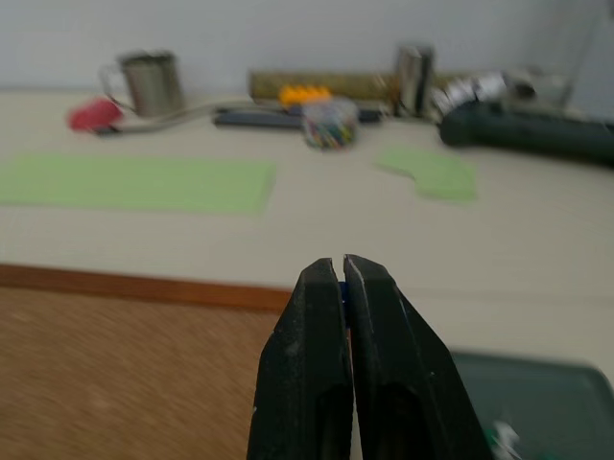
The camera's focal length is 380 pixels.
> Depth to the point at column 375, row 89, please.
54.7 centimetres
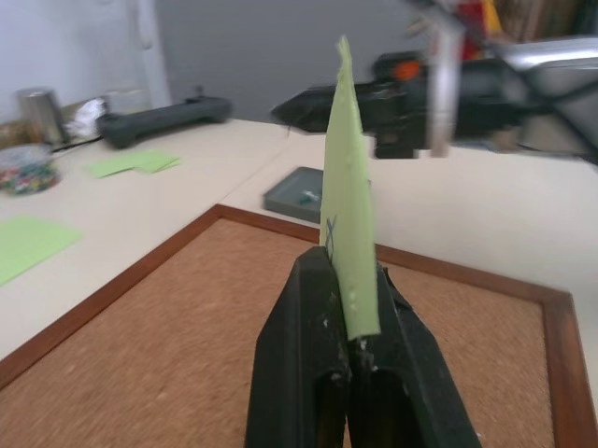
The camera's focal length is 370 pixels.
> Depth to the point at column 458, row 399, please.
5.8 centimetres
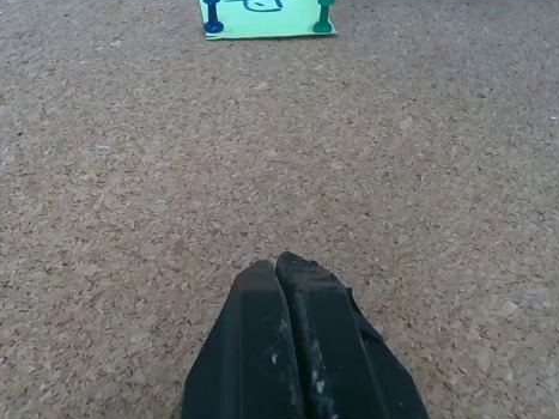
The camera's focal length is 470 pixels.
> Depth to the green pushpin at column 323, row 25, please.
19.5 centimetres
